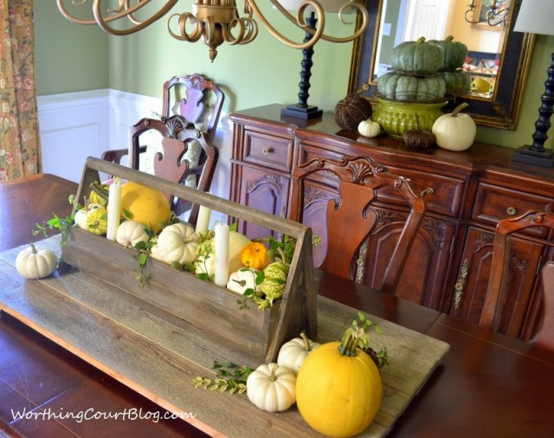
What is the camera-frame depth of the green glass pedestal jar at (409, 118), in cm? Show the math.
Edge pixels: (372, 109), (442, 113)
Real span across the view ~ 29.7 cm
Span in the image = sqrt((442 - 372)**2 + (113 - 109)**2) = 70 px
Focal length ~ 550 px
Depth = focal length * real span / span in the image = 550 * 29.7 / 70 = 233.4 cm
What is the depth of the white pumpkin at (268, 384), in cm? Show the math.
Edge pixels: (246, 387), (295, 387)
Real span across the view ~ 8.3 cm
Span in the image = 295 - 246 = 49 px
Depth = focal length * real span / span in the image = 550 * 8.3 / 49 = 93.2 cm
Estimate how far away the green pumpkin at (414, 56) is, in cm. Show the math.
Edge pixels: (391, 56), (443, 56)
Real span across the view ~ 20.8 cm
Span in the image = 443 - 391 = 52 px
Depth = focal length * real span / span in the image = 550 * 20.8 / 52 = 220.0 cm
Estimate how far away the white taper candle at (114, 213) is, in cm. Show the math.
Edge pixels: (115, 178), (112, 240)
Real span across the view ~ 13.7 cm
Span in the image = sqrt((115 - 112)**2 + (240 - 178)**2) = 62 px
Depth = focal length * real span / span in the image = 550 * 13.7 / 62 = 121.5 cm
